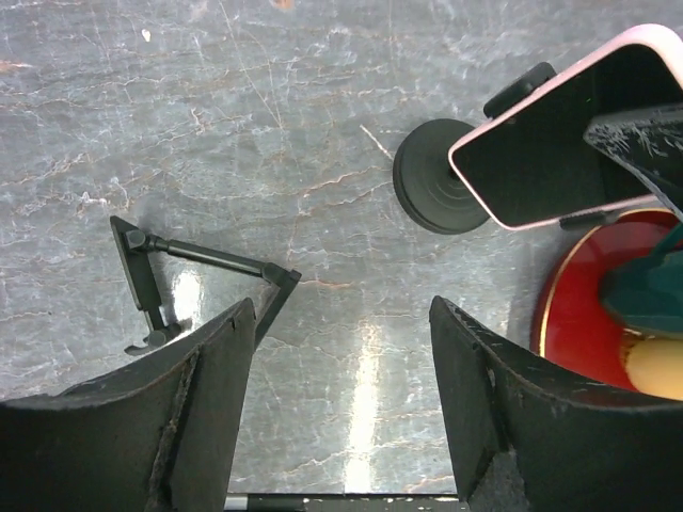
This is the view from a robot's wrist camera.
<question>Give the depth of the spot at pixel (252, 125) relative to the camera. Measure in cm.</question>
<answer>About 37.1 centimeters.</answer>
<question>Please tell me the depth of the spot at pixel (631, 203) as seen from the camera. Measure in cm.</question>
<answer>About 21.0 centimeters.</answer>
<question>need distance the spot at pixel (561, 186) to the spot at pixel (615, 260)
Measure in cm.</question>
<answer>About 27.1 centimeters.</answer>
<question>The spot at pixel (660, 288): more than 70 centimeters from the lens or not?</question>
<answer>No.</answer>
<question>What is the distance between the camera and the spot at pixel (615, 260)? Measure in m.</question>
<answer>About 0.446 meters.</answer>
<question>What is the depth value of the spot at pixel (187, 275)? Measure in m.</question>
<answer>About 0.348 meters.</answer>
